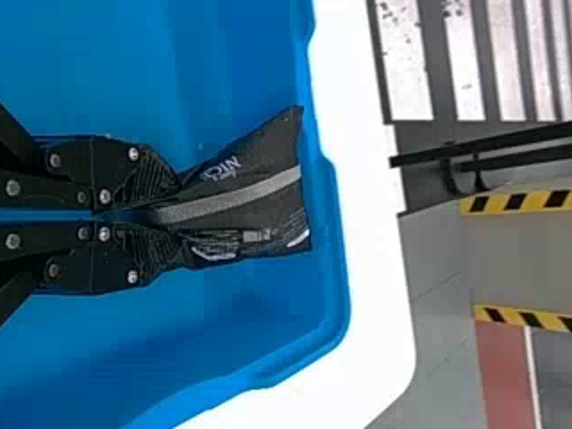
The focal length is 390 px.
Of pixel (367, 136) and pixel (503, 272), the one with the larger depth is pixel (503, 272).
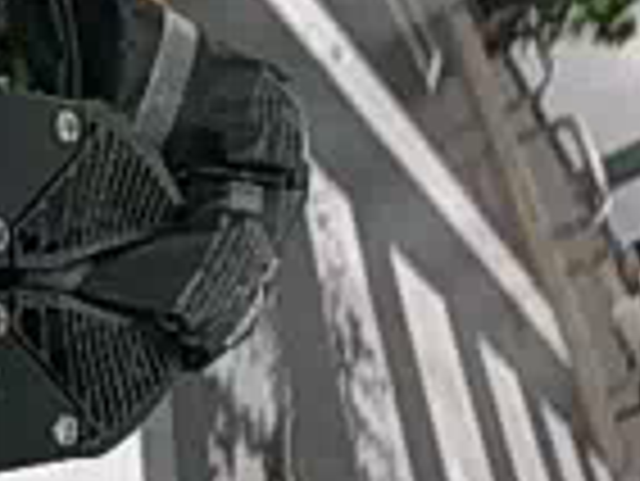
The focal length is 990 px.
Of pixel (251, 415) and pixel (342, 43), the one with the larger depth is pixel (342, 43).
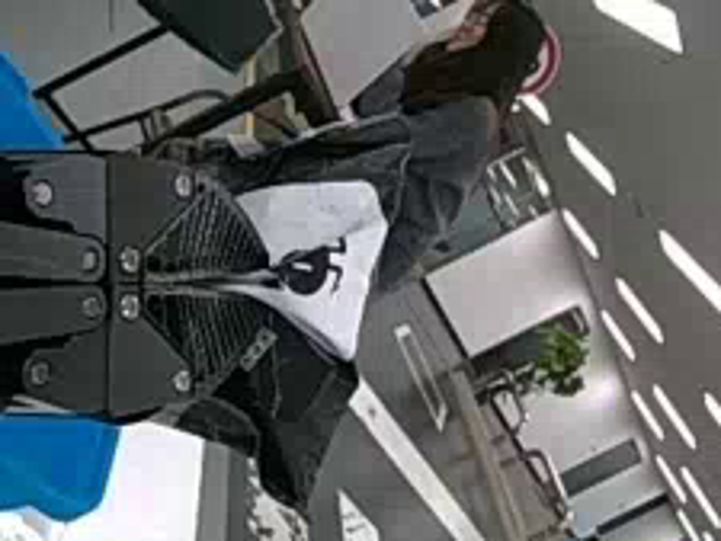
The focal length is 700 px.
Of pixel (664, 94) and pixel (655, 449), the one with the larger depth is pixel (655, 449).
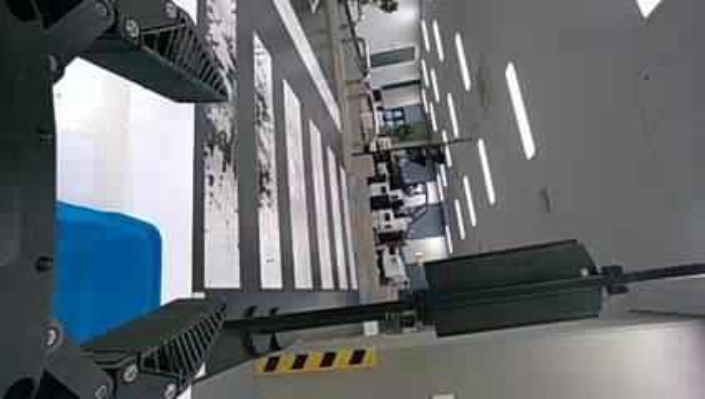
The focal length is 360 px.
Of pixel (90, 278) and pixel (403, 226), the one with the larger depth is pixel (403, 226).
